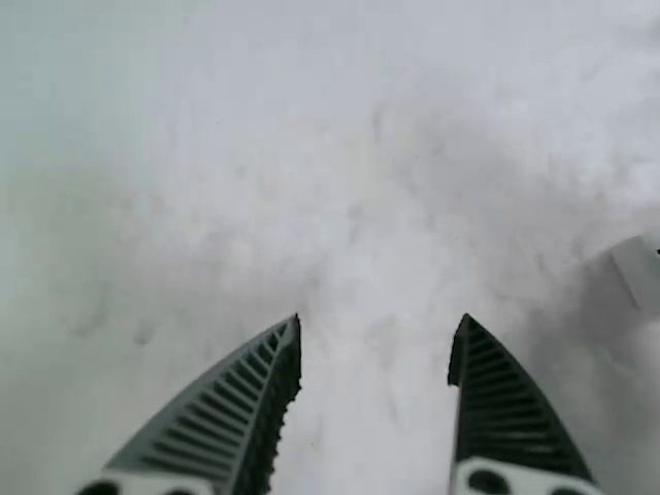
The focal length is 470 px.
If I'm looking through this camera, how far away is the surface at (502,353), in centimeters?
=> Its depth is about 10.9 centimeters.
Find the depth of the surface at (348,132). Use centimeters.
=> Roughly 19.4 centimeters from the viewpoint.
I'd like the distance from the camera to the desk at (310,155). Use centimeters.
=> It's 19.3 centimeters away.
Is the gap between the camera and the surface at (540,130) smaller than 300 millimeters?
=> yes
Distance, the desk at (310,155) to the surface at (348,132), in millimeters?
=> About 18 millimeters apart.
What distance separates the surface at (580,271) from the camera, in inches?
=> Roughly 6.9 inches.
